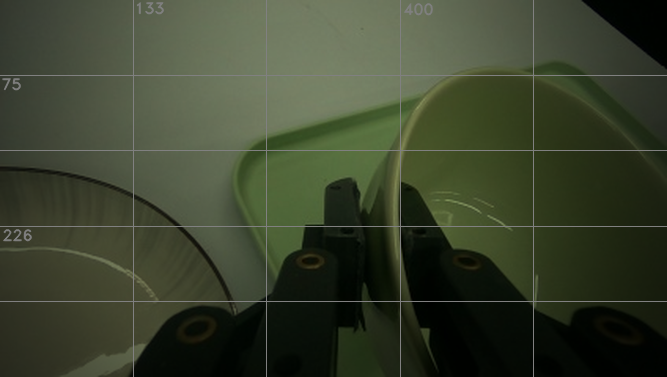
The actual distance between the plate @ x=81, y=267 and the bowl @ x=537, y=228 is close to 0.19 meters.
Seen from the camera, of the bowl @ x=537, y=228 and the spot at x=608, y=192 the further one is the bowl @ x=537, y=228.
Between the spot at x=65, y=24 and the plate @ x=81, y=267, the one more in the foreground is the plate @ x=81, y=267.
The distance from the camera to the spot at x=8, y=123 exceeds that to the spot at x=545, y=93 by 0.08 meters.
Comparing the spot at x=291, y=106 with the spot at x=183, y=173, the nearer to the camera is the spot at x=183, y=173.
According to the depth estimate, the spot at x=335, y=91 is 0.25 meters from the camera.
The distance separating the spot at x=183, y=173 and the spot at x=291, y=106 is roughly 0.09 meters.
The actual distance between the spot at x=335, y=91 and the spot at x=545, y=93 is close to 0.17 meters.
